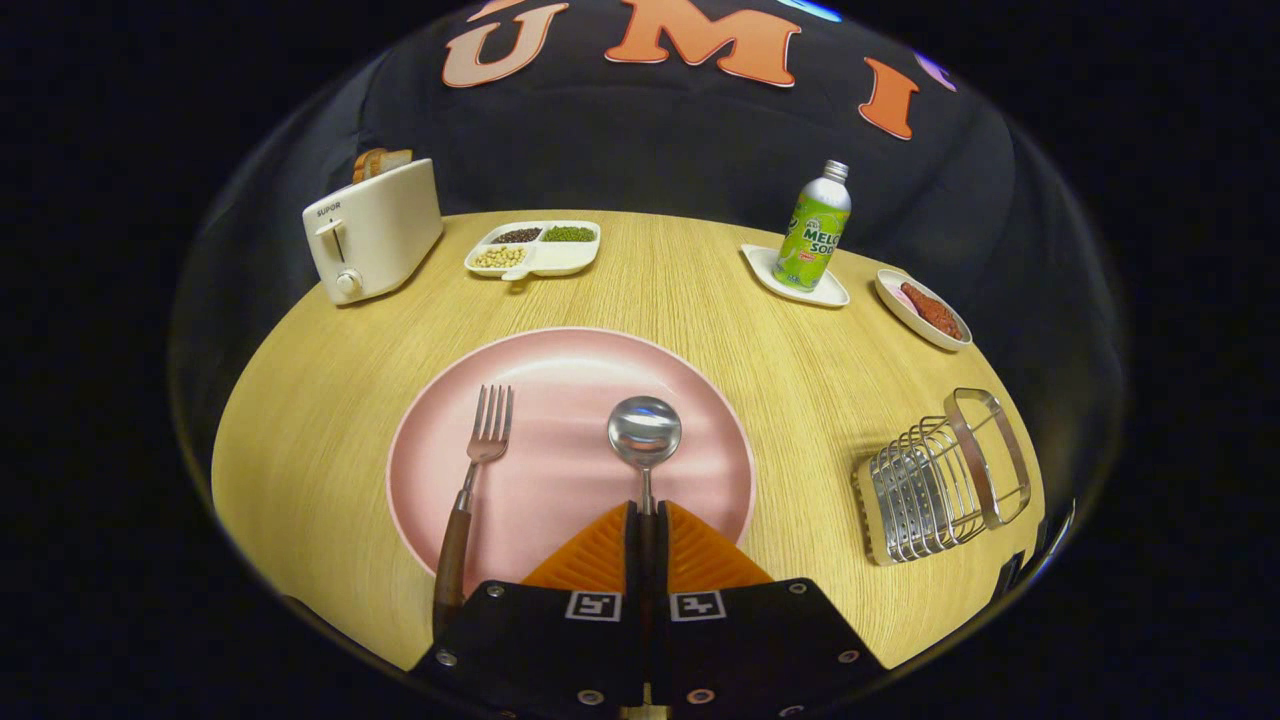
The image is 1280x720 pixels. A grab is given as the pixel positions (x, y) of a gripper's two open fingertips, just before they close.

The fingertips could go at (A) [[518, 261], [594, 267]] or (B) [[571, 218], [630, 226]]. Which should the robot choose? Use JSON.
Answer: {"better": "A", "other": "misses"}

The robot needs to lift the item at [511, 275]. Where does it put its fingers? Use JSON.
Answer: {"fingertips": [[522, 253], [595, 264]]}

